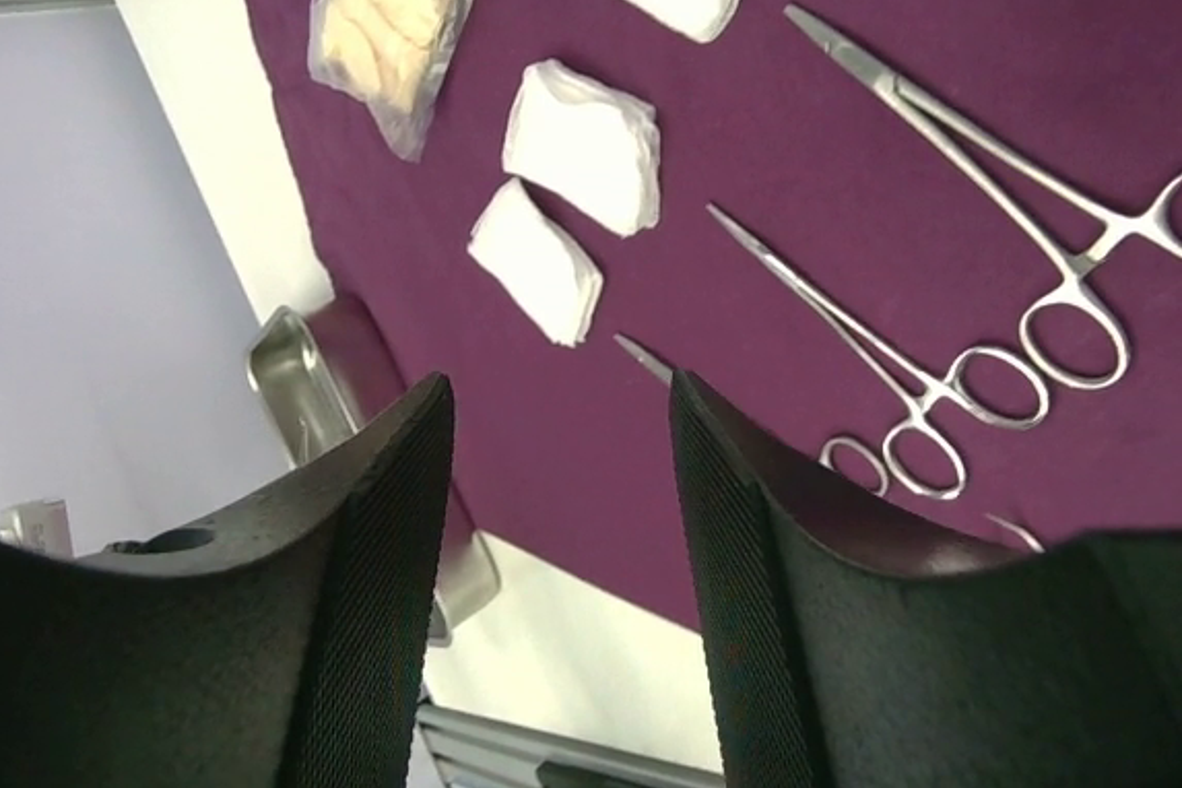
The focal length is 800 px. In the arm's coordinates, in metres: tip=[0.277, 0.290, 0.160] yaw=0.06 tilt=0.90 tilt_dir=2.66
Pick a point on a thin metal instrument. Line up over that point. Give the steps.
Thin metal instrument: at (914, 106)
Where the gripper would land: (919, 220)
Error right in the image ≈ -0.007 m
Error up in the image ≈ 0.032 m
Image right, in the arm's axes = (cos(yaw), sin(yaw)) = (cos(0.06), sin(0.06)) = (0.998, 0.060)
Image up, in the arm's axes = (-sin(yaw), cos(yaw)) = (-0.060, 0.998)
Move = error right · image right + error up · image up = -0.007 · (0.998, 0.060) + 0.032 · (-0.060, 0.998) = (-0.009, 0.032) m
Goal = tip + move = (0.277, 0.290) + (-0.009, 0.032) = (0.268, 0.322) m
Distance to move = √((-0.009)² + 0.032²) = 0.033 m
Lined up to begin with (within 0.02 m)? 0.033 ≥ 0.02, so no
